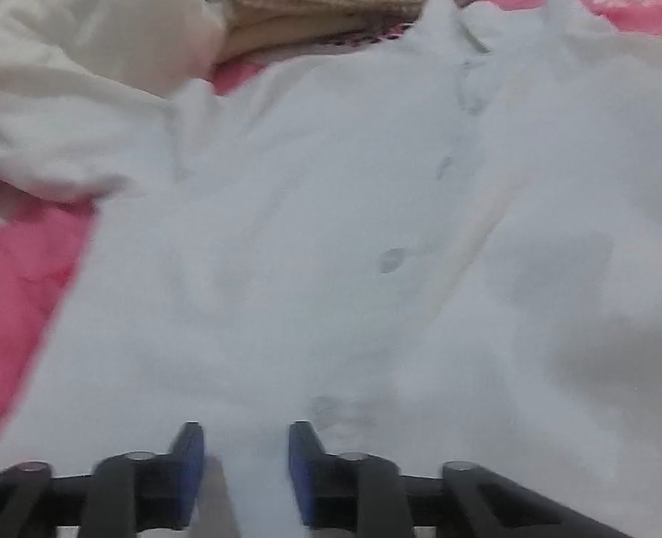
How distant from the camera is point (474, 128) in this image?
10.08 inches

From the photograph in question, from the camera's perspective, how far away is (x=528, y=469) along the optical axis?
131 millimetres

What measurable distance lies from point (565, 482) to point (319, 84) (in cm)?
29.3

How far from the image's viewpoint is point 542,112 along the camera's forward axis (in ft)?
0.817

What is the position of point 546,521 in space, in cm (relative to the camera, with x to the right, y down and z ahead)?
(3.7, 3.9, 6.8)

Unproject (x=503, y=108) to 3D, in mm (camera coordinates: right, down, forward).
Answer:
(100, -91, 262)

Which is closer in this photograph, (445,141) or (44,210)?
(445,141)

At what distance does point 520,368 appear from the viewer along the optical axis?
0.507ft

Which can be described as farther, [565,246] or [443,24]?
[443,24]

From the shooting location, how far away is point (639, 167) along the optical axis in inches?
7.77

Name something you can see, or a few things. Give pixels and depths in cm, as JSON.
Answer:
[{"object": "cream garment", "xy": [66, 80], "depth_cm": 34.2}, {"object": "shirt", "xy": [385, 193], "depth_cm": 23.7}]

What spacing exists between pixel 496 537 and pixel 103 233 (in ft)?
0.875

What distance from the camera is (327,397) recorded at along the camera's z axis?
0.170 metres

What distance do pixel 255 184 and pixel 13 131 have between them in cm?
22.1

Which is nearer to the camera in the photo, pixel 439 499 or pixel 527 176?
pixel 439 499

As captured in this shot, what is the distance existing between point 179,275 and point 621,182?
213mm

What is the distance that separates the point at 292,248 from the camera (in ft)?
0.739

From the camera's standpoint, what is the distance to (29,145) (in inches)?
12.63
